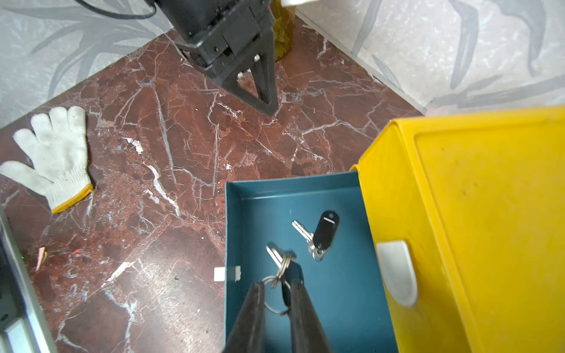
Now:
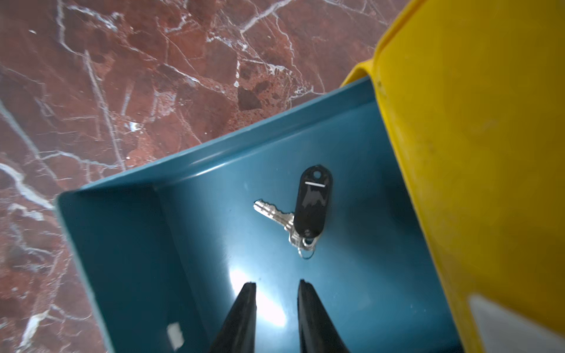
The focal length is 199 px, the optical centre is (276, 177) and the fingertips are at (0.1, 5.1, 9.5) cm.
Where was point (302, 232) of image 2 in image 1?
[316, 245]
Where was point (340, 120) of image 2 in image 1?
[348, 190]
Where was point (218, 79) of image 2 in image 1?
[282, 154]
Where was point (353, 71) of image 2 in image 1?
[352, 166]
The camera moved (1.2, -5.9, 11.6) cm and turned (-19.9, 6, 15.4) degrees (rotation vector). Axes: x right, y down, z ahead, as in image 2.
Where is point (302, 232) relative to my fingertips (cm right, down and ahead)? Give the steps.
Same point in image 1: (316, 245)
Lens distortion: small
Corrected for the turn = (316, 245) rotated by (19.9, -6, -15.4) degrees = (300, 164)
Disparity in y = 164 - 232 = -68 px
Pixels from centre = 164 - 177 = -13 px
Depth = (focal length * move down - pixels from centre * move ahead) / disparity = (199 * (-5.9) - (-13) * 11.6) / (-68) = (-1174.1 - (-150.8)) / (-68) = -1023.3 / (-68) = 15.0 cm
Right of the camera: about 2.0 cm
Down from the camera: about 3.8 cm
Offset = (right, down, depth) - fingertips = (2.0, 3.8, 15.0) - (0.1, 5.1, 9.5) = (1.9, -1.3, 5.5) cm
Between the fingers? no
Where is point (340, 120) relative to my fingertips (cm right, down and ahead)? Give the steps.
Same point in image 1: (348, 190)
Lens distortion: small
Corrected for the turn = (348, 190) rotated by (19.9, -6, -15.4) degrees = (320, 103)
Disparity in x = 320 - 340 = -20 px
Pixels from centre = 320 - 276 = 44 px
Depth = (focal length * move right - pixels from centre * move ahead) / disparity = (199 * 1.2 - 44 * 11.6) / (-20) = (238.8 - 510.4) / (-20) = -271.6 / (-20) = 13.6 cm
Right of the camera: about 4.4 cm
Down from the camera: about -3.7 cm
Offset = (right, down, depth) - fingertips = (4.4, -3.7, 13.6) - (0.1, 5.1, 9.5) = (4.3, -8.8, 4.1) cm
Between the fingers? no
